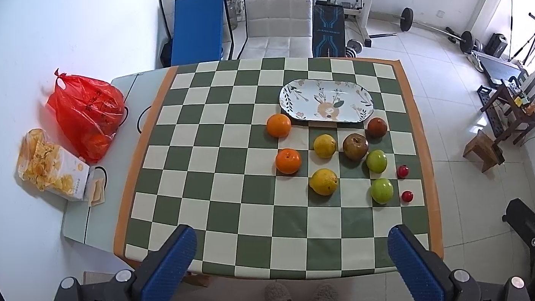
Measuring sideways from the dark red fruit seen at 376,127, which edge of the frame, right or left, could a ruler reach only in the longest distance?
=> left
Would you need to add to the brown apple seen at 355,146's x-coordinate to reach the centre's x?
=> no
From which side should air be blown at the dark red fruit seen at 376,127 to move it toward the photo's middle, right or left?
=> right
